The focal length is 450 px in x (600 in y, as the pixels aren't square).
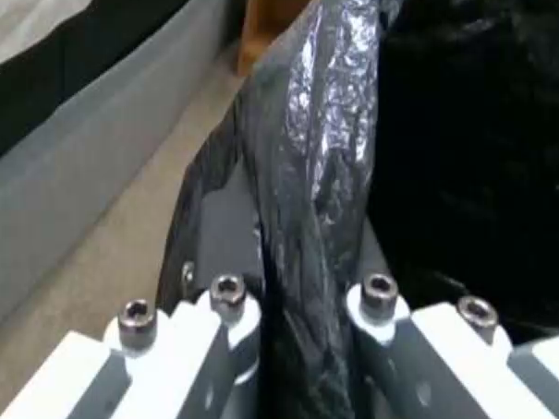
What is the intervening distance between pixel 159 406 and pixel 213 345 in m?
0.015

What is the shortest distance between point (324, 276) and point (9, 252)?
1.923 ft

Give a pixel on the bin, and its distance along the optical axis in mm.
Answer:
(492, 132), 206 mm

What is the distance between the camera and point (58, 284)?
668 millimetres

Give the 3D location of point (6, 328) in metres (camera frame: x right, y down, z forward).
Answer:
(-0.383, 0.125, 0.595)

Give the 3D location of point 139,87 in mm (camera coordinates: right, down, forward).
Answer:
(-253, -166, 785)

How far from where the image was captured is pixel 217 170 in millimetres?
136

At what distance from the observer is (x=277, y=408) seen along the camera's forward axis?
3.88 inches

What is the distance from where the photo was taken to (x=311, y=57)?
0.394 ft

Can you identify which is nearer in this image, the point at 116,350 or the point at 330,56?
the point at 116,350

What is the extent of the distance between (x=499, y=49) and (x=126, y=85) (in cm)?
67.4

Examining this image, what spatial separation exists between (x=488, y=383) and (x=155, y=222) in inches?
30.89

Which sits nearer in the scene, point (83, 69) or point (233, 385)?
point (233, 385)

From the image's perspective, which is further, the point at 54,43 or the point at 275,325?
the point at 54,43

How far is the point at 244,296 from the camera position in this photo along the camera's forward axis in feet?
0.303

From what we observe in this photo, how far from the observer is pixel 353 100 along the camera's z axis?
0.372 ft

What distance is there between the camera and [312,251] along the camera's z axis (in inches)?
3.86

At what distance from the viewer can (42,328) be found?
0.614 m
